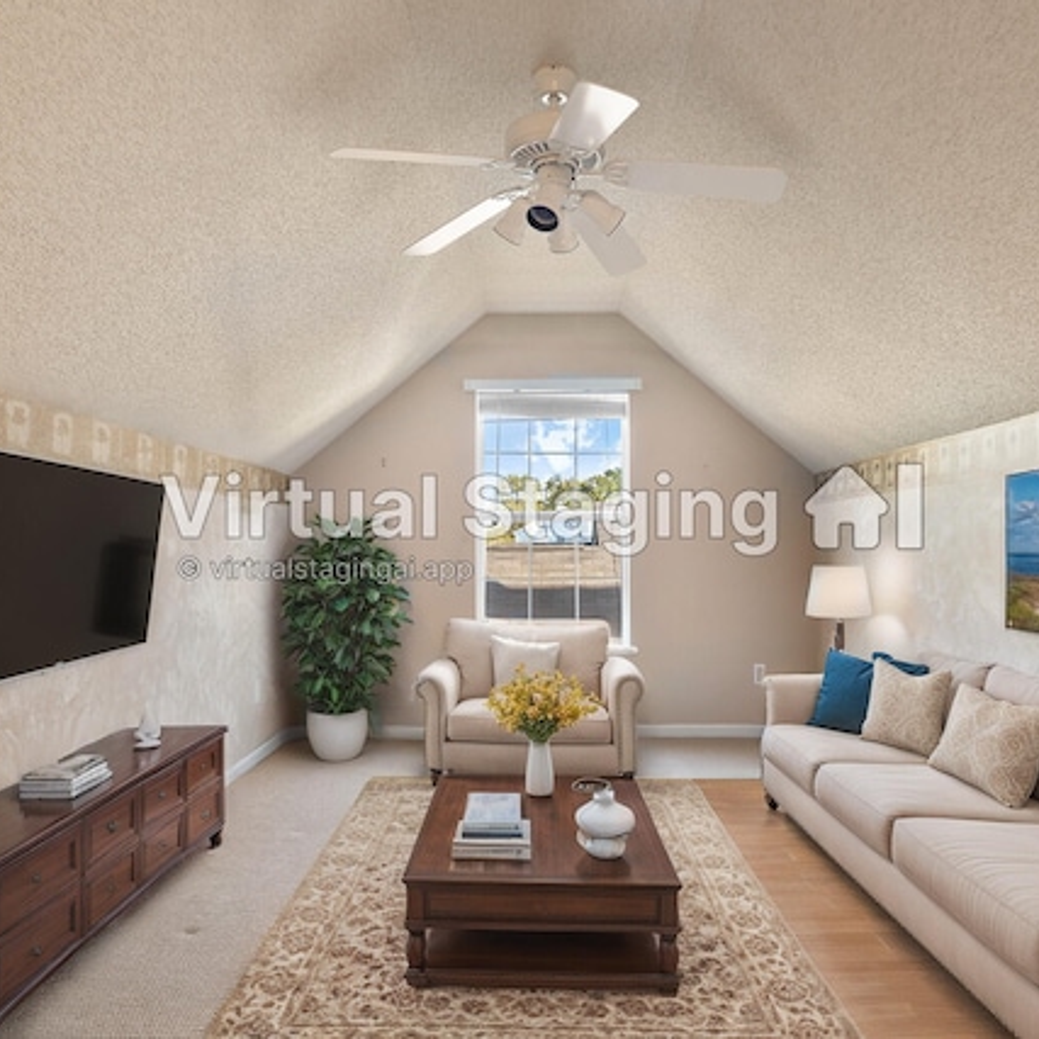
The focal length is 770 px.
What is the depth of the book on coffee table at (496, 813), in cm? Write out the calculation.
Edges: (460, 825), (524, 825)
Actual span ≈ 22.9 cm
Span in pixels = 524 - 460 = 64 px
Depth = focal length × actual span / span in pixels = 770 × 22.9 / 64 = 275.5 cm
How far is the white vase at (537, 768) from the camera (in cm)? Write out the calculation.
Edges: (539, 742), (539, 797)
Actual span ≈ 23.3 cm
Span in pixels = 797 - 742 = 55 px
Depth = focal length × actual span / span in pixels = 770 × 23.3 / 55 = 326.2 cm
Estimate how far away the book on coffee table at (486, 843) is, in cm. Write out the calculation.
Edges: (452, 840), (531, 840)
Actual span ≈ 26.9 cm
Span in pixels = 531 - 452 = 79 px
Depth = focal length × actual span / span in pixels = 770 × 26.9 / 79 = 262.2 cm
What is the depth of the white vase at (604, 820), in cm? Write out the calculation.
Edges: (604, 780), (604, 860)
Actual span ≈ 27.1 cm
Span in pixels = 860 - 780 = 80 px
Depth = focal length × actual span / span in pixels = 770 × 27.1 / 80 = 260.8 cm
